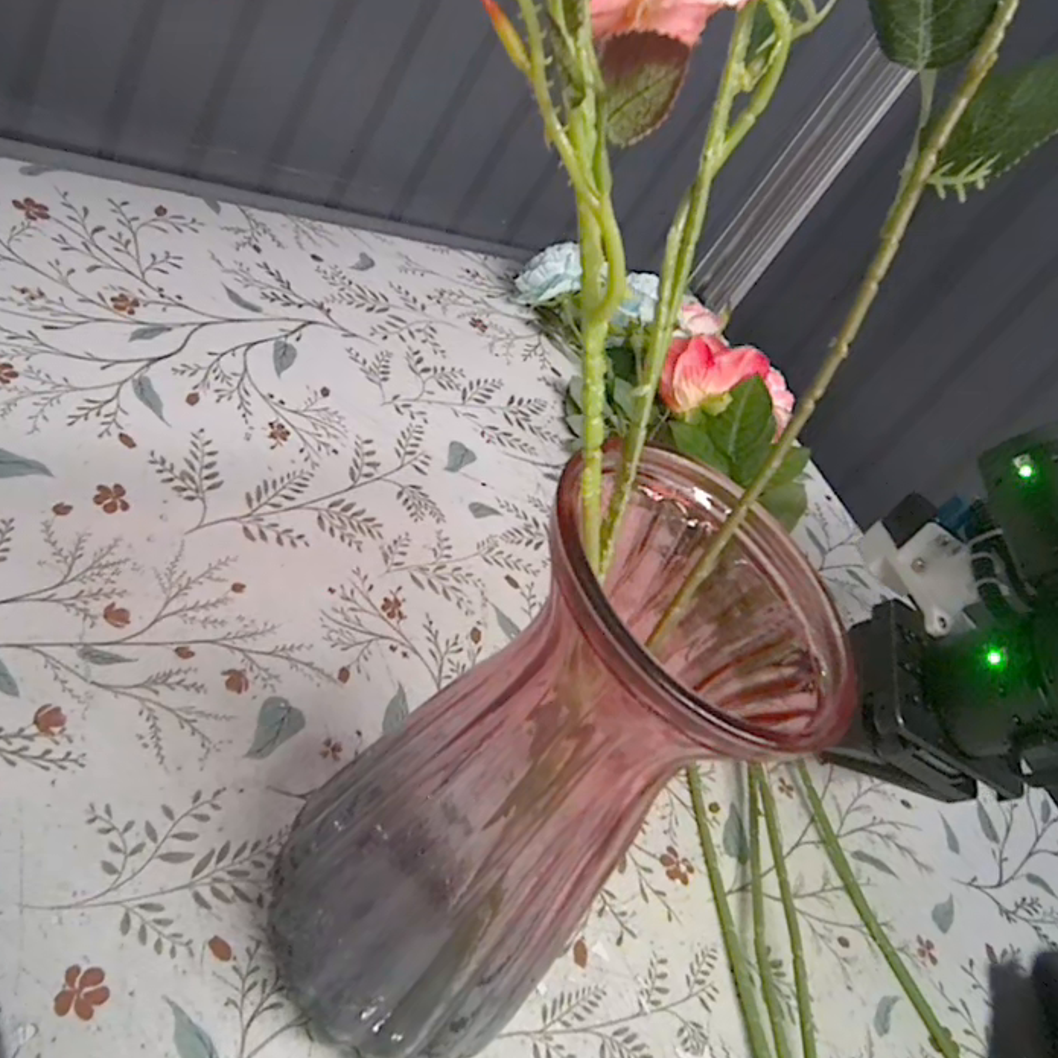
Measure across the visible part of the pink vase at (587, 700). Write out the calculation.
True size: about 22.0 cm
Endpoints: (281, 966), (783, 531)
Apparent size = sqrt((783 - 281)^2 + (966 - 531)^2) = 664 px
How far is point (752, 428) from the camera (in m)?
0.707
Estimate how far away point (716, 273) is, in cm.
102.0
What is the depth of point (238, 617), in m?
0.463
